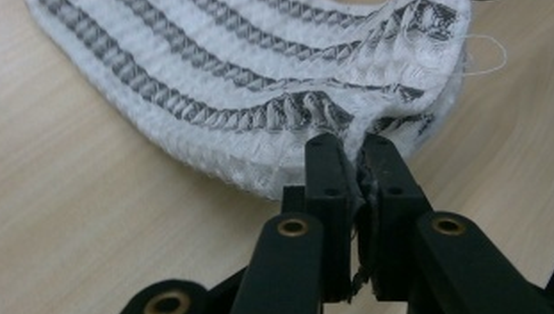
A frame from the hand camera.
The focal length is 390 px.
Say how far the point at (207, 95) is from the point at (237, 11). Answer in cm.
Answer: 7.4 centimetres
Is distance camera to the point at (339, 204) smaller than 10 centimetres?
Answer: yes
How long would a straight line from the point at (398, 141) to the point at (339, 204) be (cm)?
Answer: 4.9 centimetres
